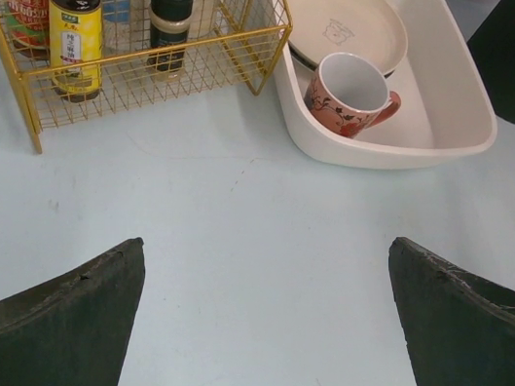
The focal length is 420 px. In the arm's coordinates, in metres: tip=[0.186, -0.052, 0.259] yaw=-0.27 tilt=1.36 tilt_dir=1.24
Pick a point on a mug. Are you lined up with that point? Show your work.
Mug: at (349, 114)
Spot straight below the gripper: (185, 348)
Offset right in the image ≈ 0.131 m
Offset up in the image ≈ 0.214 m
Image right, in the arm's axes = (cos(yaw), sin(yaw)) = (cos(-0.27), sin(-0.27)) = (0.964, -0.267)
Image up, in the arm's axes = (-sin(yaw), cos(yaw)) = (0.267, 0.964)
Move = offset right × image right + offset up × image up = 0.131 × (0.964, -0.267) + 0.214 × (0.267, 0.964) = (0.183, 0.171) m
Goal = tip + move = (0.186, -0.052) + (0.183, 0.171) = (0.369, 0.119) m
Length of the move = √(0.183² + 0.171²) = 0.250 m
Lined up (within 0.02 m)? 0.250 ≥ 0.02, so no
